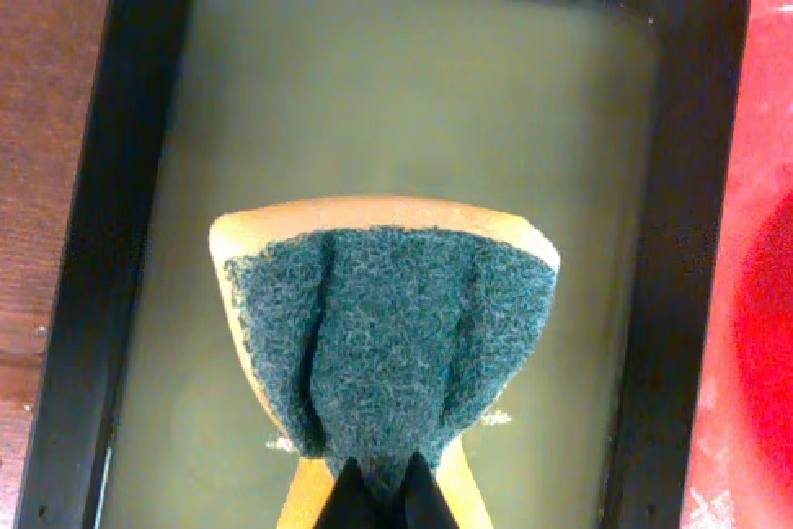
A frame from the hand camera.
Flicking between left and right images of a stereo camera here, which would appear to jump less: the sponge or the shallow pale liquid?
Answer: the shallow pale liquid
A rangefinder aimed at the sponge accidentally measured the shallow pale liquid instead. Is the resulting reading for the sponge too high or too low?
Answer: too high
